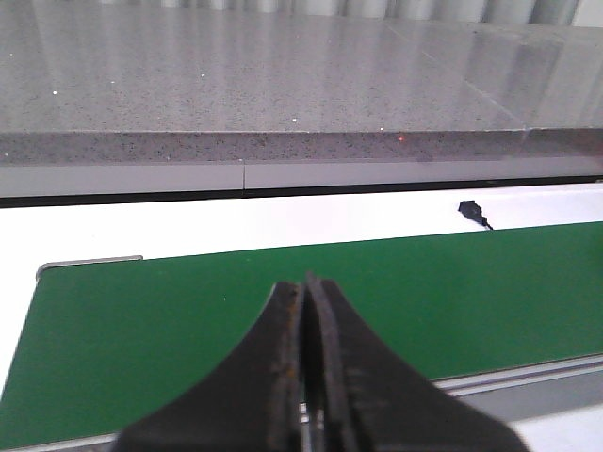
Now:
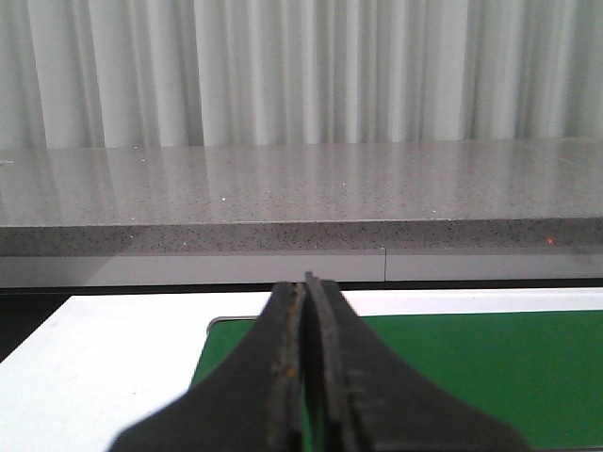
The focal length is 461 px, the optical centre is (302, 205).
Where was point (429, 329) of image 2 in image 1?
[275, 264]
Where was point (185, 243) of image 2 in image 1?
[6, 154]
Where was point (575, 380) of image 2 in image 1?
[393, 315]
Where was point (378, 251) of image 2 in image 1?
[236, 162]
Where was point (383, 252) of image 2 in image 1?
[242, 163]
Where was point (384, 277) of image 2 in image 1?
[243, 185]
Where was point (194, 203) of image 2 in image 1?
[16, 98]
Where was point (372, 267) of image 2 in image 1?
[230, 177]
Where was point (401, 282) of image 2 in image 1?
[260, 191]
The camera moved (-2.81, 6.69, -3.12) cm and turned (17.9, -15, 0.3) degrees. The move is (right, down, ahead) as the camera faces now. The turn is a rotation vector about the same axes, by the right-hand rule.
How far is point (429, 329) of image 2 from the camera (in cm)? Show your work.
Match in image 1: (275, 264)
Lens distortion: small
Without the rotation = (275, 264) rotated by (-17.9, 15, -0.3) degrees = (402, 426)
Disparity in y = 426 - 329 = 97 px
Pixels from centre = 426 - 205 = 221 px
Depth = (focal length * move down - pixels from centre * move ahead) / disparity = (461 * 6.69 - 221 * (-3.12)) / 97 = (3084.09 - (-689.52)) / 97 = 3773.61 / 97 = 38.9 cm
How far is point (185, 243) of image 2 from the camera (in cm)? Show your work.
Match in image 1: (6, 154)
Lens distortion: small
Without the rotation = (6, 154) rotated by (-17.9, 15, -0.3) degrees = (153, 299)
Disparity in y = 299 - 243 = 56 px
Pixels from centre = 299 - 205 = 94 px
Depth = (focal length * move down - pixels from centre * move ahead) / disparity = (461 * 6.69 - 94 * (-3.12)) / 56 = (3084.09 - (-293.28)) / 56 = 3377.37 / 56 = 60.3 cm
